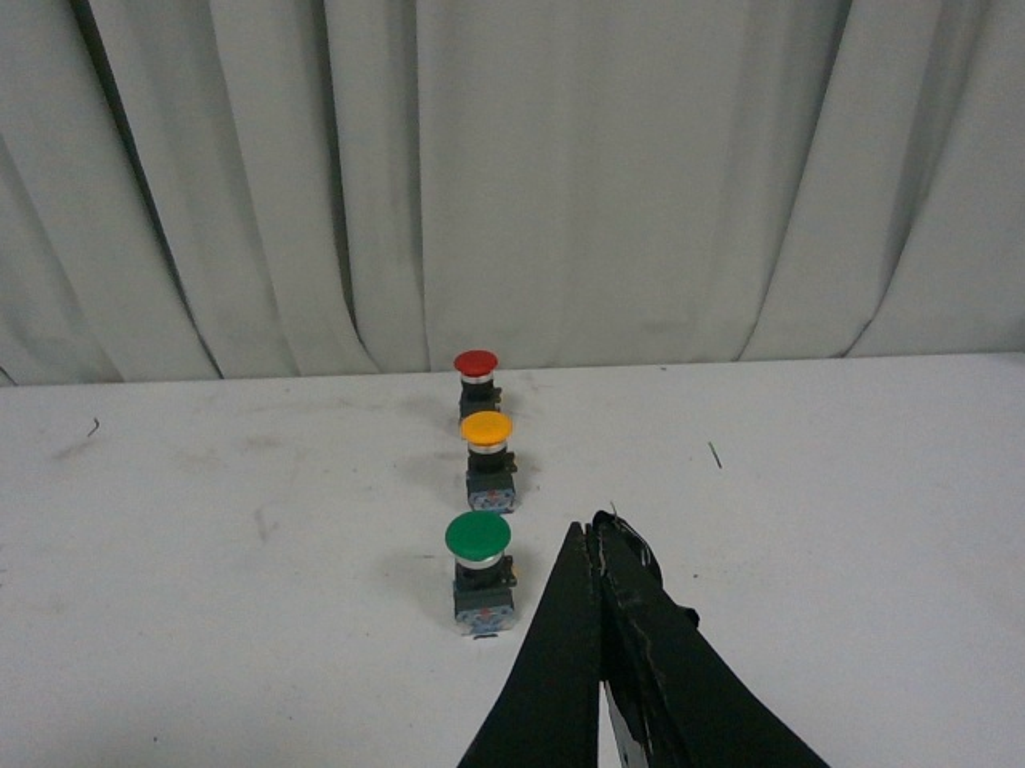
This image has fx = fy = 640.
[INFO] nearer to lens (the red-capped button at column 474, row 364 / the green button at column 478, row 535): green button
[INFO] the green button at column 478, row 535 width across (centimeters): 3.7
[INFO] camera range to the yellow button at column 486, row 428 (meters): 0.462
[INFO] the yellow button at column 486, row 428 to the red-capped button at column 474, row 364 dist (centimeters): 10.3
